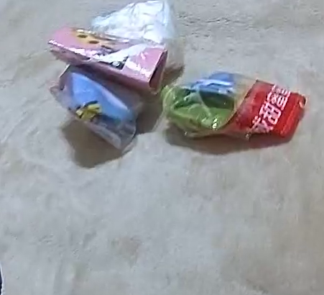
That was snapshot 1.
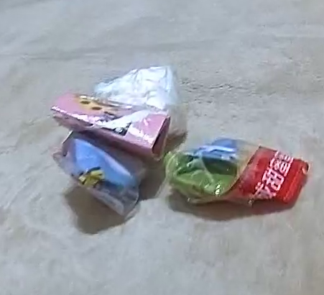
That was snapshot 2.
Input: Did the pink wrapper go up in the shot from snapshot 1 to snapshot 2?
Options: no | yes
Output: no
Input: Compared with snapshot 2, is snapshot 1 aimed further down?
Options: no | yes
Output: yes
